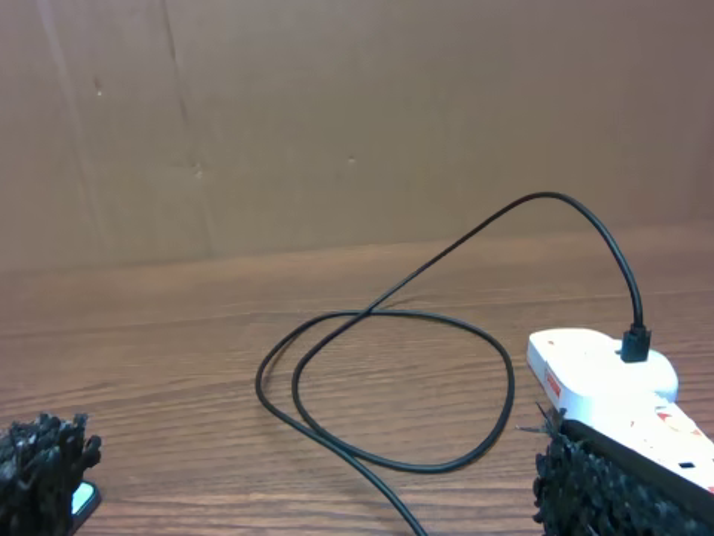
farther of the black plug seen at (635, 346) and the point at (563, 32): The point at (563, 32)
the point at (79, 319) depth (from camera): 0.504 m
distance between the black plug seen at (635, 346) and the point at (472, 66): 0.366 m
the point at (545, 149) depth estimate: 0.585 m
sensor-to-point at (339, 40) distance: 0.524 m
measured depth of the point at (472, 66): 0.542 m
